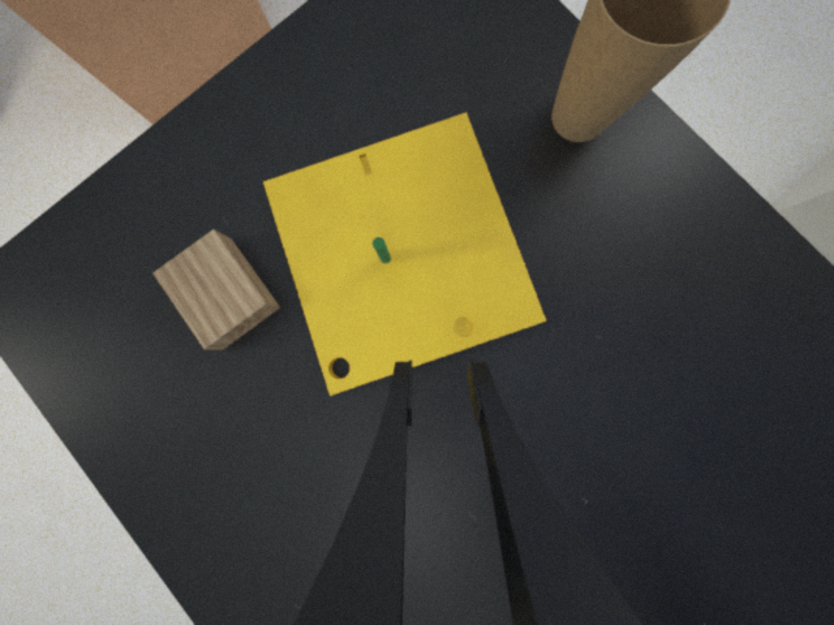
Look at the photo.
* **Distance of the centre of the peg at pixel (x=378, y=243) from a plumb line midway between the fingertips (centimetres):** 9
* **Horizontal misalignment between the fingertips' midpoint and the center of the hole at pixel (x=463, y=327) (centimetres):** 3
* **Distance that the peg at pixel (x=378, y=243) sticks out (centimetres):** 4
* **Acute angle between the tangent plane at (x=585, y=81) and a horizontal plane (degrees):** 84
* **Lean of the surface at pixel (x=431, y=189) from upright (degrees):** 90
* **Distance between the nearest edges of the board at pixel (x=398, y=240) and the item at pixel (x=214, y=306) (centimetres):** 2
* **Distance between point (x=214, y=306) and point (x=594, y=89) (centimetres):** 32
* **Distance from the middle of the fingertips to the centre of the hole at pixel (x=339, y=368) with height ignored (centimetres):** 8
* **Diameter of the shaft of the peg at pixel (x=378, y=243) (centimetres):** 1
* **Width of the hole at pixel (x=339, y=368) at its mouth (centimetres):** 2
